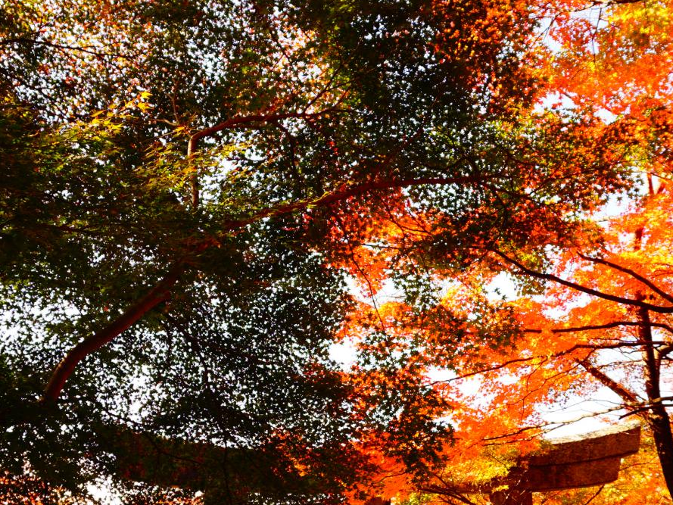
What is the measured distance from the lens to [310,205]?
473 centimetres

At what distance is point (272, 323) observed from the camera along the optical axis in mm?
5257

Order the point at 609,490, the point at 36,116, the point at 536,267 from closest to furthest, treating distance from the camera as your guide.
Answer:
the point at 36,116 → the point at 536,267 → the point at 609,490

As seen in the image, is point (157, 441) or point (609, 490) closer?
point (157, 441)

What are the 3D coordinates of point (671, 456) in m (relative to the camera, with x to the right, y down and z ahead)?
(3.43, 2.09, 6.38)

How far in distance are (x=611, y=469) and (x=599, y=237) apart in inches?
128

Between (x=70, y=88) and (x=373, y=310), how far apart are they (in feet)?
10.5

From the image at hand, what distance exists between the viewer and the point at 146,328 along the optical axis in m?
5.33

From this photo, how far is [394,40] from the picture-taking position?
4.76 metres

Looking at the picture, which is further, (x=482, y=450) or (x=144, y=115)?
(x=482, y=450)

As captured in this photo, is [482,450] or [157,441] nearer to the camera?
[157,441]

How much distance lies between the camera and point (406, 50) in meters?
4.81

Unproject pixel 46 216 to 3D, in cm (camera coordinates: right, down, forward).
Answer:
(-161, -19, 360)

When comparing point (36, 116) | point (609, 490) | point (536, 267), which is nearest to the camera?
point (36, 116)

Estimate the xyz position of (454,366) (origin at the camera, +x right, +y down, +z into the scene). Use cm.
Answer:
(105, 101, 557)

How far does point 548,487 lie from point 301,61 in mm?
5389

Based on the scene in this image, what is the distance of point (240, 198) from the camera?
4.65m

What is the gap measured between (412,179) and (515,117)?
96cm

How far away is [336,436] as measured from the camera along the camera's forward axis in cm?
517

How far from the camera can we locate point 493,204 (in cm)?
491

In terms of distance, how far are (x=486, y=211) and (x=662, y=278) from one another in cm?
193

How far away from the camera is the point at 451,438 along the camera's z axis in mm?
5128

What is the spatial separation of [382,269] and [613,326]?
2299mm
